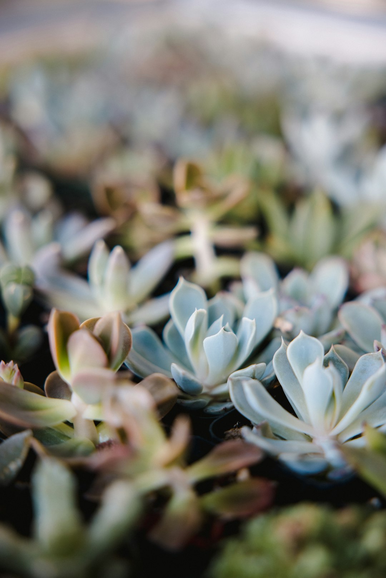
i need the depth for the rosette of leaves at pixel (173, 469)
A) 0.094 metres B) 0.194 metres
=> B) 0.194 metres
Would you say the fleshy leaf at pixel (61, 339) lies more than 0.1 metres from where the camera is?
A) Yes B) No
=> A) Yes
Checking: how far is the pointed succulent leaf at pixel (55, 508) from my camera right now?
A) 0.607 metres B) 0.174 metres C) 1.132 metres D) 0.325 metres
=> B) 0.174 metres
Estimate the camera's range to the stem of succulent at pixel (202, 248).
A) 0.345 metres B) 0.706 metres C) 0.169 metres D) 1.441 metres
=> A) 0.345 metres
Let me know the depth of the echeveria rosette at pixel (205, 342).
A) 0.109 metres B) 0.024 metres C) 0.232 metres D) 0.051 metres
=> C) 0.232 metres
